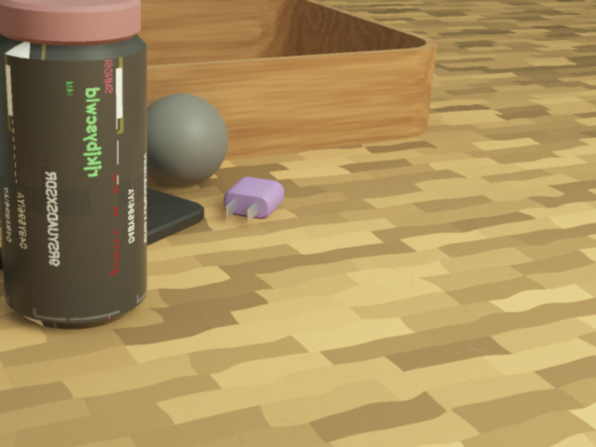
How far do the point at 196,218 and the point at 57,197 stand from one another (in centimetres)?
15.3

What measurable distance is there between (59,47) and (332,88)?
321 mm

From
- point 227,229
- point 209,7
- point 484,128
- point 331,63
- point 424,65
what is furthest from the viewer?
point 209,7

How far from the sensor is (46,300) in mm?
415

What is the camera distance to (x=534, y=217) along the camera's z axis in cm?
58.7

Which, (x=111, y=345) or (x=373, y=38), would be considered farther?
(x=373, y=38)

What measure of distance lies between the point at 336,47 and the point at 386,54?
0.168m

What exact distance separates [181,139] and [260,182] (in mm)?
52

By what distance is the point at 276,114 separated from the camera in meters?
0.661

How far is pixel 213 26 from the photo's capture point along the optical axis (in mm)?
900

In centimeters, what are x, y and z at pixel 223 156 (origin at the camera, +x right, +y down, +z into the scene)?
(-4.5, -4.0, 59.0)

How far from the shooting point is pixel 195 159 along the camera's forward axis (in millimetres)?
573

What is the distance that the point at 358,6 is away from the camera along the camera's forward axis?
1.273 metres

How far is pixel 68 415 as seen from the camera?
1.196ft

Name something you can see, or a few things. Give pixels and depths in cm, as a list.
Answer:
- jar (73, 160): 39.2 cm

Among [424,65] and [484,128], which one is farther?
[484,128]

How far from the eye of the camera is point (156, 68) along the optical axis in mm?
606

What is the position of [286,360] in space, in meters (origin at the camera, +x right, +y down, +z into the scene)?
(-0.005, 0.058, 0.411)
